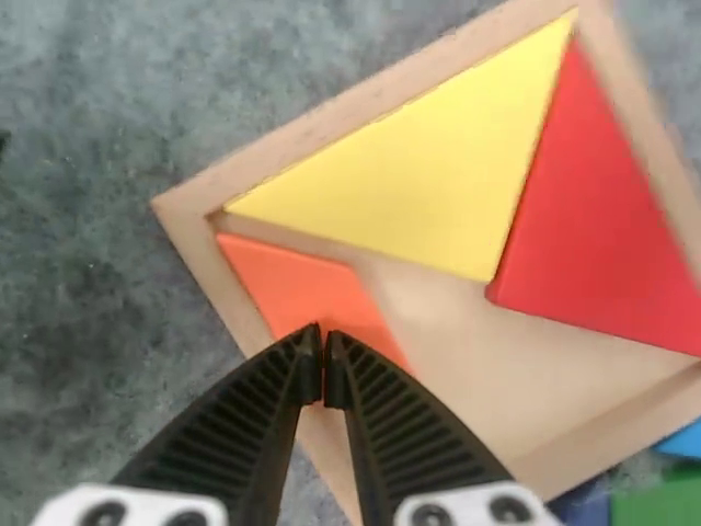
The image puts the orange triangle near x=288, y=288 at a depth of 127 mm.
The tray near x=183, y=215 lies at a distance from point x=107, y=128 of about 31 mm.
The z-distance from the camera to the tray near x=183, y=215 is 121 mm.
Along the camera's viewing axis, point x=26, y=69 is 124 mm out.
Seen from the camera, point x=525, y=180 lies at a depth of 125 mm.
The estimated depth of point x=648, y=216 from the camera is 127 mm.
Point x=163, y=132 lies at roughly 128 mm from the camera.
